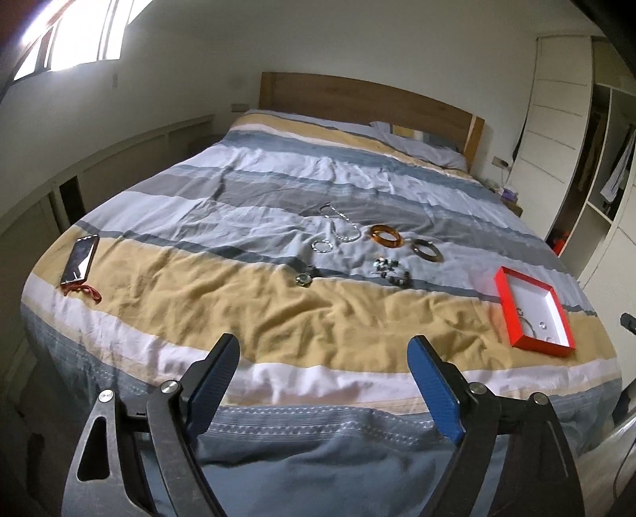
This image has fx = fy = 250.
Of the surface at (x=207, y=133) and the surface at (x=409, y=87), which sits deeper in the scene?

surface at (x=207, y=133)

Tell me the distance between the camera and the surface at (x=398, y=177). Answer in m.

1.00

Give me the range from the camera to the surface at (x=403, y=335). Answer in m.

0.32

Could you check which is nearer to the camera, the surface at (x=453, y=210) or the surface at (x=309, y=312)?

surface at (x=309, y=312)

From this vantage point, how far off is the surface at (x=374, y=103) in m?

1.55

